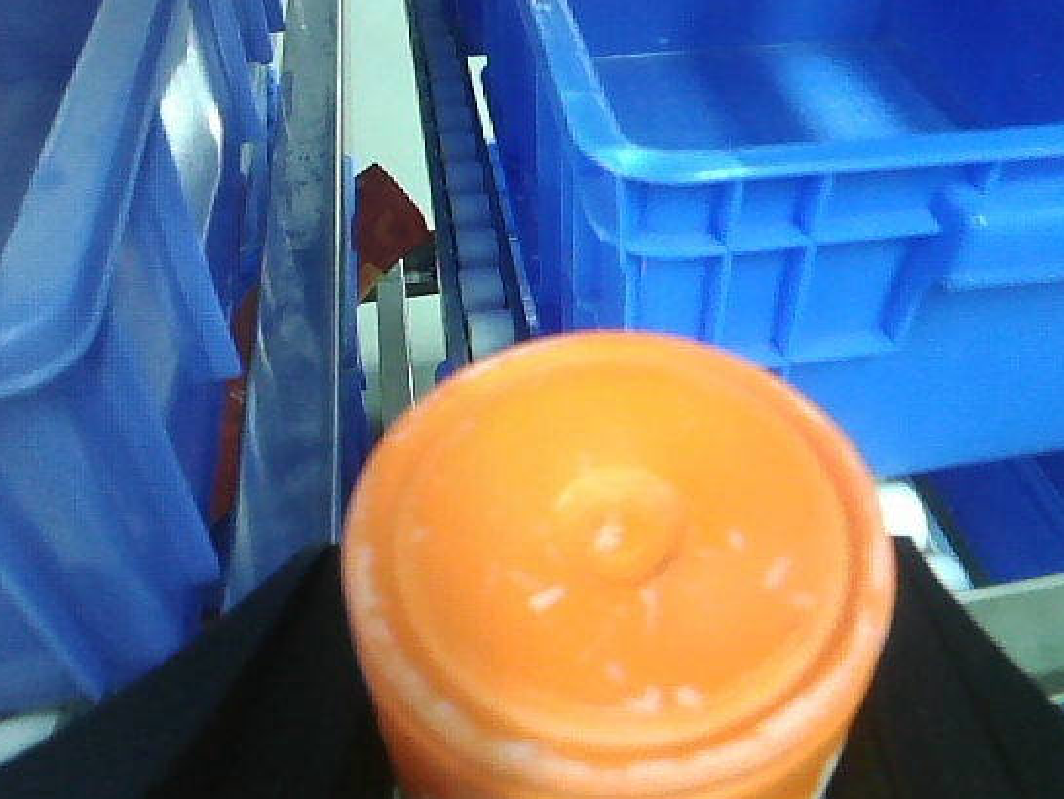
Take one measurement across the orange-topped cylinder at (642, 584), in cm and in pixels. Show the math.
True span ≈ 4.8 cm
Edges: (343, 584), (895, 584)
Apparent span = 895 − 343 = 552 px
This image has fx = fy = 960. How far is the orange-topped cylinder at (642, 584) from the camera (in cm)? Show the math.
Depth = focal length × true span / apparent span = 960 × 4.8 / 552 = 8.3 cm
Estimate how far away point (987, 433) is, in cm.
38.4
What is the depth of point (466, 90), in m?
0.624
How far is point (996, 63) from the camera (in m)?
0.578
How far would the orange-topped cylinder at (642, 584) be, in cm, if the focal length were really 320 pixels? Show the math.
Depth = focal length × true span / apparent span = 320 × 4.8 / 552 = 2.8 cm
